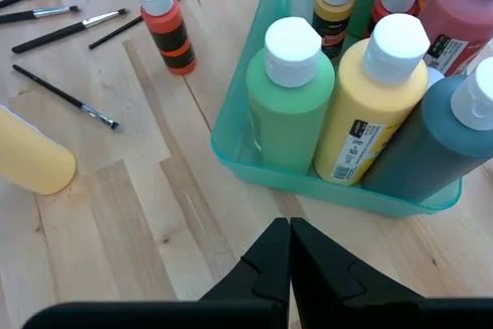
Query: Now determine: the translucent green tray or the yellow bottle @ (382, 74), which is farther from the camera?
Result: The translucent green tray
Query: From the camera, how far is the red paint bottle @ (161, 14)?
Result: 10.6 in
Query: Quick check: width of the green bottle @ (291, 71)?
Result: 1.8 in
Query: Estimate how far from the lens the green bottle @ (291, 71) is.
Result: 6.2 in
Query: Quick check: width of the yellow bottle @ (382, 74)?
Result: 1.8 in
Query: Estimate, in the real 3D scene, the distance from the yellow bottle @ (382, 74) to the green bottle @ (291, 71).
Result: 1.9 in
